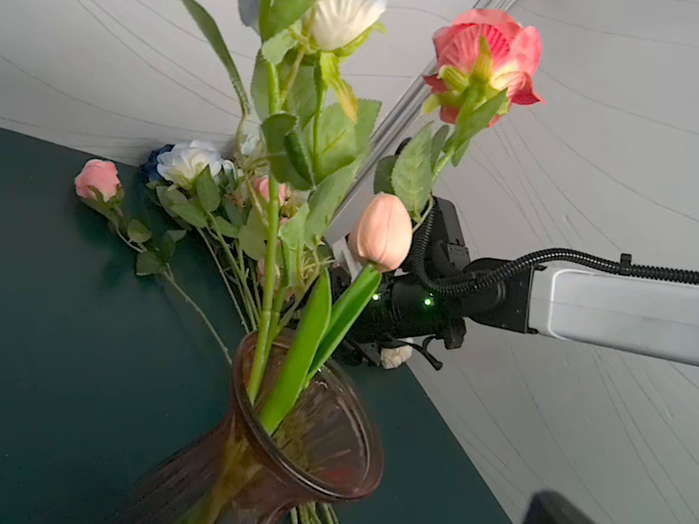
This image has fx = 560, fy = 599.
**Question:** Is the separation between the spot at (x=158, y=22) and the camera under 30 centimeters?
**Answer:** No

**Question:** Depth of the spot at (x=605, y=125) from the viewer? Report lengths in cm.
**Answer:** 86.6 centimeters

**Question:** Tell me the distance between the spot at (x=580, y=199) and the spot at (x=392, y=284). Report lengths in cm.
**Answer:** 40.2 centimeters

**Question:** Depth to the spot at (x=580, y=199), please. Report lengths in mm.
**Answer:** 873 millimeters

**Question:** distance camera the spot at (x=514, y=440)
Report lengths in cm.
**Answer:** 88.2 centimeters

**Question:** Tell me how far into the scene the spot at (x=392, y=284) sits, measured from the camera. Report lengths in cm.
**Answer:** 60.4 centimeters

